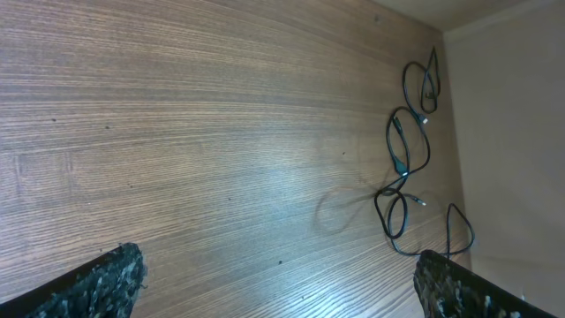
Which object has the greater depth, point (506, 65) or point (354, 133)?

Point (506, 65).

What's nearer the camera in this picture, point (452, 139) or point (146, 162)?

Point (146, 162).

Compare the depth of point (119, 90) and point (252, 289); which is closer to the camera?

Point (119, 90).

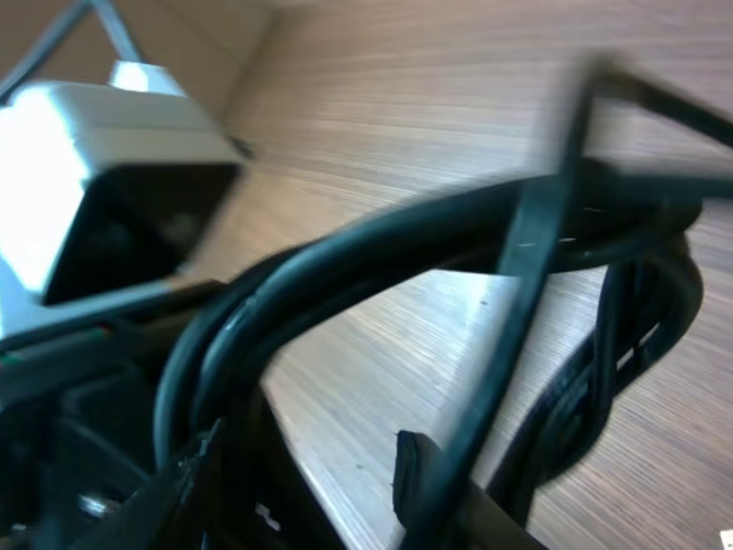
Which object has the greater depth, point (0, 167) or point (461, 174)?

Point (461, 174).

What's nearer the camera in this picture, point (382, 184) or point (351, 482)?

Point (351, 482).

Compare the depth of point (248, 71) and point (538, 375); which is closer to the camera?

Point (538, 375).

